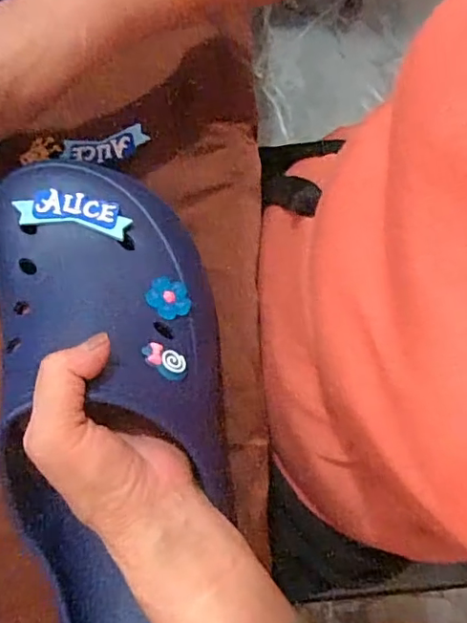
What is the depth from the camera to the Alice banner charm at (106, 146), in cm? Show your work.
Edges: (59, 159), (150, 137)
Actual size parallel to the image plane ~ 6.5 cm
Size in pixels = sqrt((150 - 59)**2 + (159 - 137)**2) = 94 px
Focal length ~ 550 px
Depth = focal length * actual size / size in pixels = 550 * 6.5 / 94 = 38.0 cm
